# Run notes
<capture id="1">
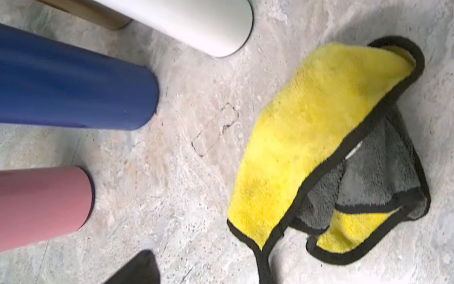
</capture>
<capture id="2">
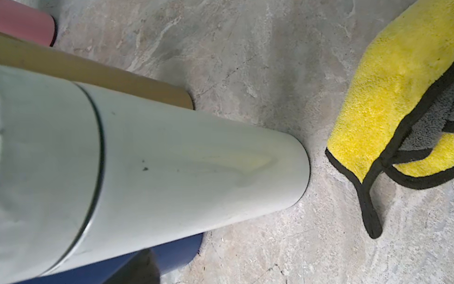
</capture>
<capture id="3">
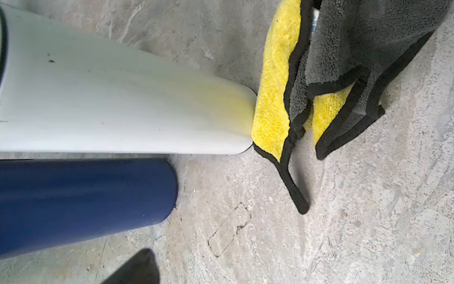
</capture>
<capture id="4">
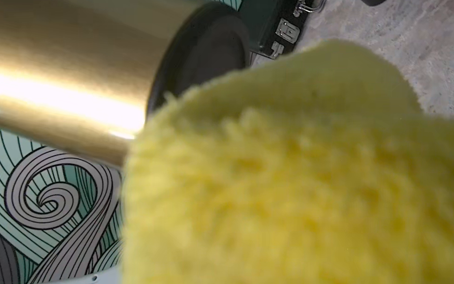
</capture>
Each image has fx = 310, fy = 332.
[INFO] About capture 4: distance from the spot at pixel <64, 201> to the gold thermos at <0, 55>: 677 mm
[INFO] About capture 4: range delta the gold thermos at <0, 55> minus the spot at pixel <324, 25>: -368 mm
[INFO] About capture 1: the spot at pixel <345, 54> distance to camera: 189 mm
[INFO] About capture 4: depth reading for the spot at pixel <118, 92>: 99 mm
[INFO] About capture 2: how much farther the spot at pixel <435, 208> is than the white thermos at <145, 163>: 86 mm
